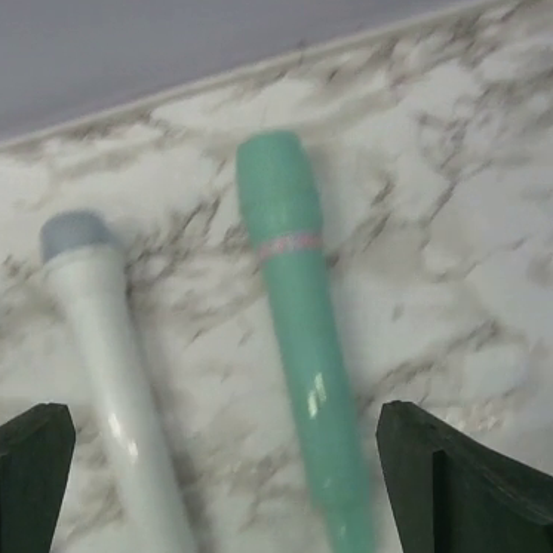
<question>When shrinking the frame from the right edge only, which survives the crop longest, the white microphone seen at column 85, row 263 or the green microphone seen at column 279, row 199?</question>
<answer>The white microphone</answer>
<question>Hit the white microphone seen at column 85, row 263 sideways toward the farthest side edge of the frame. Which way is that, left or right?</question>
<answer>Right</answer>
